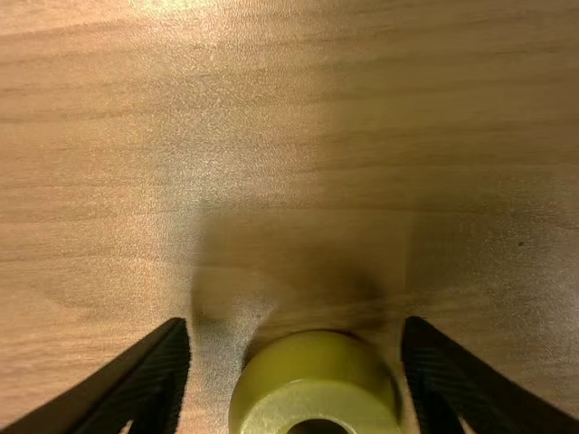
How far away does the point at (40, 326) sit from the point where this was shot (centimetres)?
About 10.4 centimetres
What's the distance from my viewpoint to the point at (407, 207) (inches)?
About 3.6 inches
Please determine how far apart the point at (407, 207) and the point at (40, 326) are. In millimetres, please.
About 111 millimetres
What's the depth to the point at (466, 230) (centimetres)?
About 9.3 centimetres
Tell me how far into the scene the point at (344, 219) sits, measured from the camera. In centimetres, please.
About 9.3 centimetres
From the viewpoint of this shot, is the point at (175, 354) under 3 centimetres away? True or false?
False
